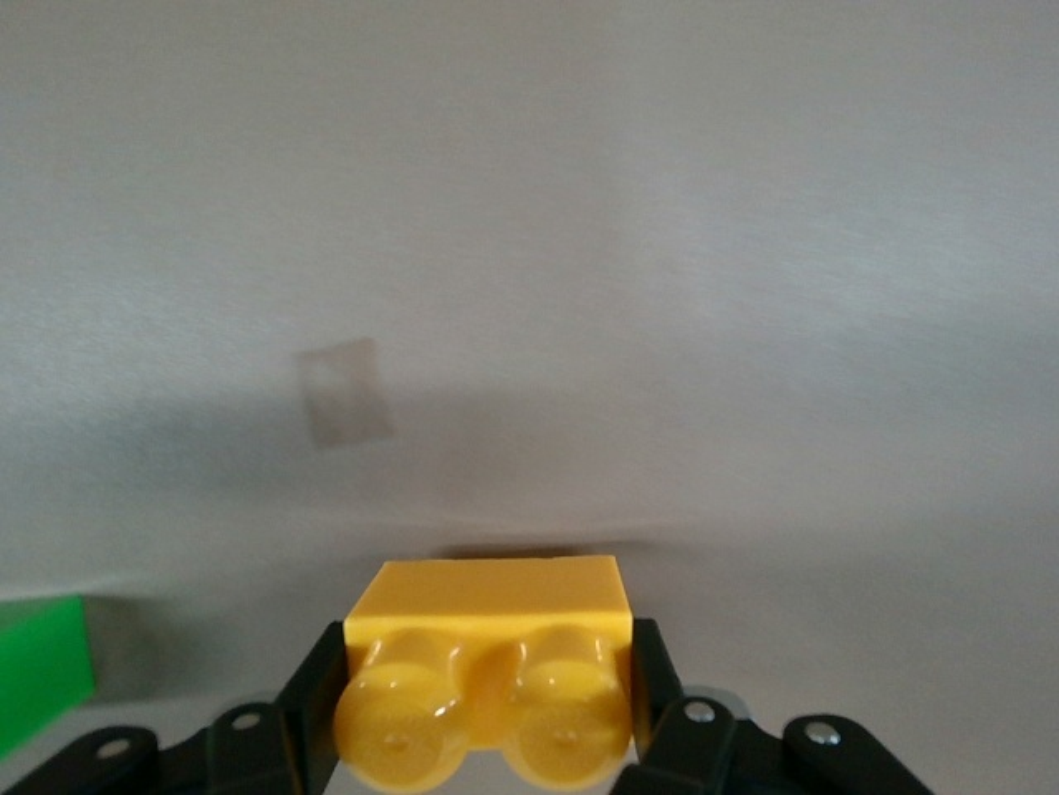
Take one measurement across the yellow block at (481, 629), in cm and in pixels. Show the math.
Actual size: about 4.6 cm
Opposite edges: (481, 559), (483, 747)
Apparent size = sqrt((483 - 481)^2 + (747 - 559)^2) = 188 px
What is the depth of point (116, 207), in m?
0.182
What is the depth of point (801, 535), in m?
0.191
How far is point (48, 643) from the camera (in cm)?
17.6
